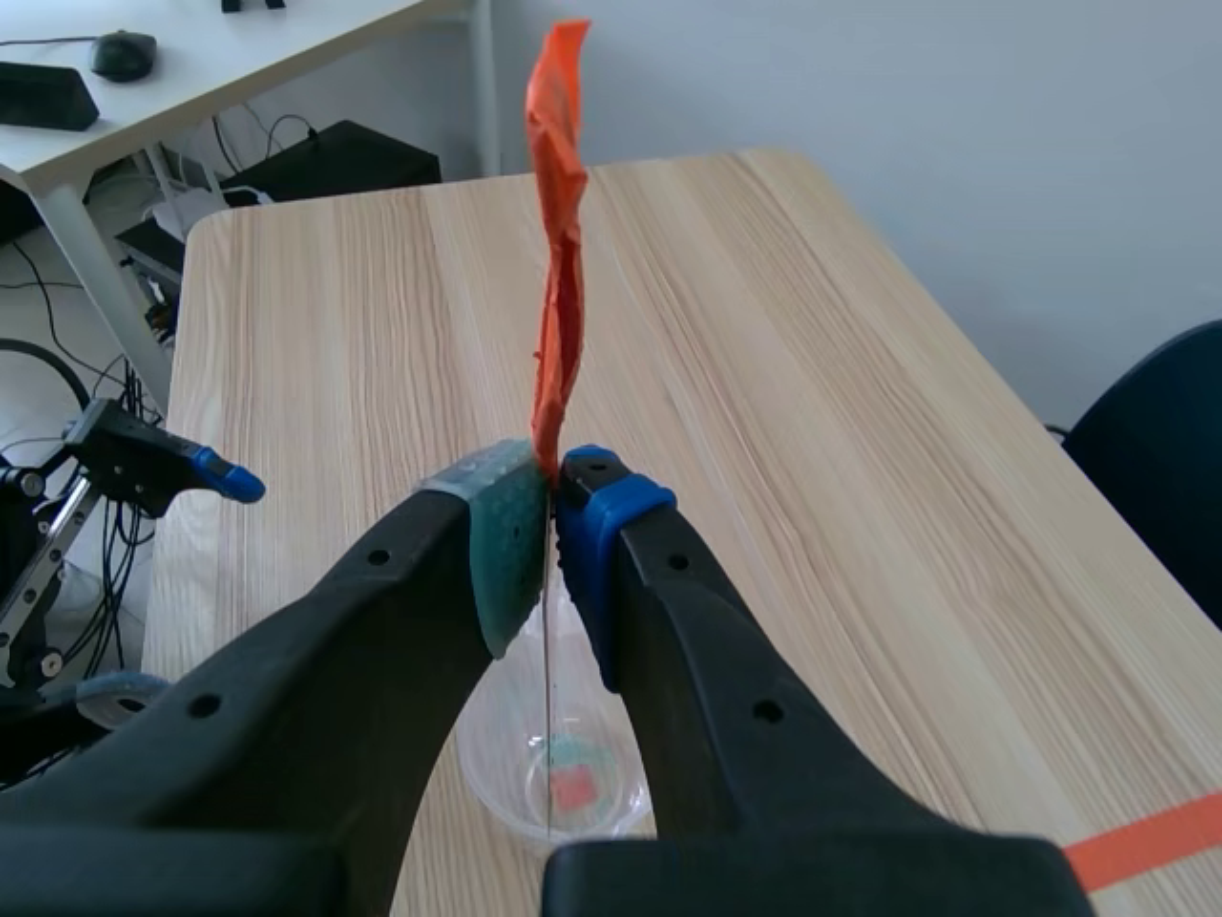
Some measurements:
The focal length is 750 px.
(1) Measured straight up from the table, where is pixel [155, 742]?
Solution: Its height is 33.4cm.
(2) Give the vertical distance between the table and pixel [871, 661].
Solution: Its height is 0.0cm.
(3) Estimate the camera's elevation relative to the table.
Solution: The camera is at 39.6cm.
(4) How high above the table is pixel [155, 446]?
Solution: It's 12.3cm up.
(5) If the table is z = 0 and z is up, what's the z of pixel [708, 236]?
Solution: Its height is 0.0cm.
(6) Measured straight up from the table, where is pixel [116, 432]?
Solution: Its height is 12.8cm.
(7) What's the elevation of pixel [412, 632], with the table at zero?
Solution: Its height is 31.4cm.
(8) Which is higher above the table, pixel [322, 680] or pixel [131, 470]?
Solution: It's pixel [322, 680].
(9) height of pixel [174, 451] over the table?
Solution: Its height is 12.2cm.
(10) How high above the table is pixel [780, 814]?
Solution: It's 33.7cm up.
